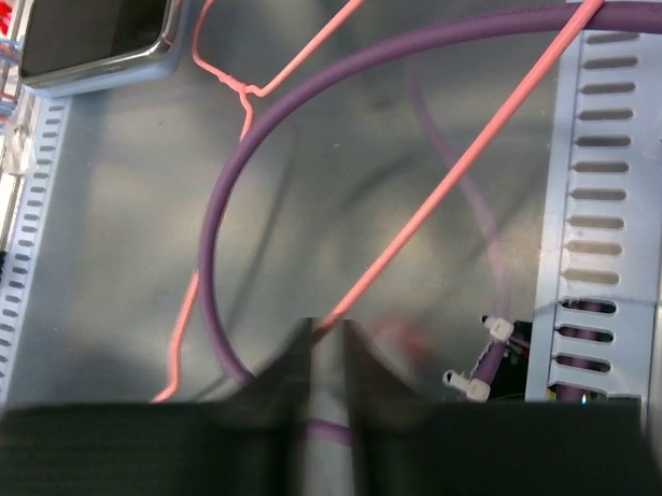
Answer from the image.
[request] How far is the spot at pixel (x=650, y=312) located from the spot at pixel (x=620, y=78)? Report lengths in centimeters.
[reply] Around 8.9 centimeters.
[request] how far away is the spot at pixel (x=354, y=163) from the spot at pixel (x=313, y=288)
Report lengths in centimeters.
[reply] Around 6.5 centimeters.
[request] please estimate depth for the spot at pixel (x=354, y=163)
Report lengths in centimeters.
[reply] Around 20.8 centimeters.
[request] How far does the spot at pixel (x=313, y=280) sit from the spot at pixel (x=427, y=274)? Report lengths in centimeters.
[reply] Around 5.7 centimeters.
[request] Which one is more distant from the lens: the spot at pixel (x=620, y=78) or the spot at pixel (x=313, y=280)?
[reply] The spot at pixel (x=313, y=280).
